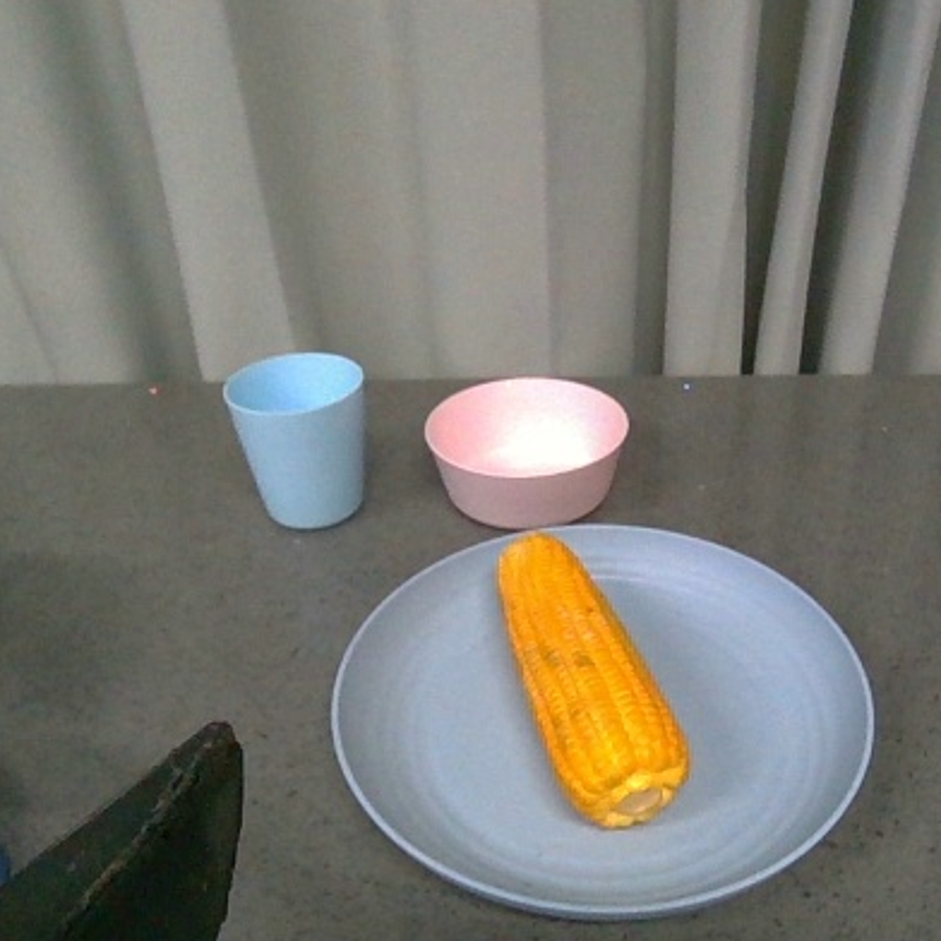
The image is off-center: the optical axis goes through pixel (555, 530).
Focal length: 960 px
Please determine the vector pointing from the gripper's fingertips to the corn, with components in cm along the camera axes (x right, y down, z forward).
(1.4, 5.7, 25.1)
